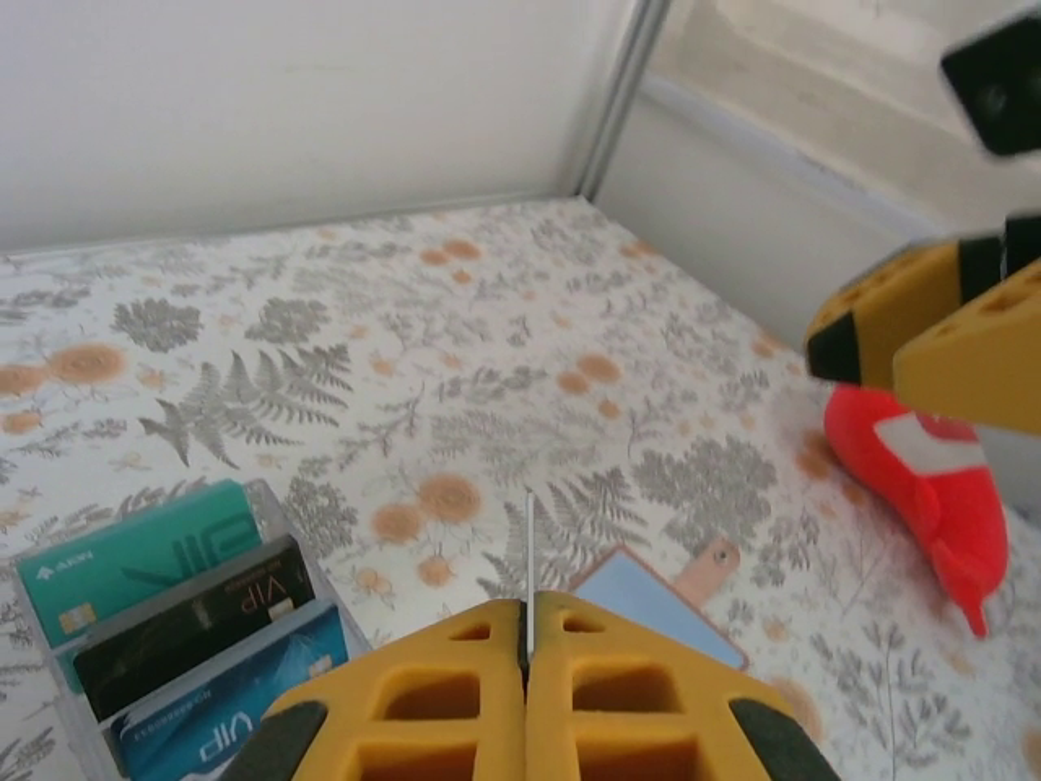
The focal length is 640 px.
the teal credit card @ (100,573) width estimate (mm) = 34
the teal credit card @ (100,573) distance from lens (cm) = 26
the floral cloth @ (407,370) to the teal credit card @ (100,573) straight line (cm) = 27
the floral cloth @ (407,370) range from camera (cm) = 50
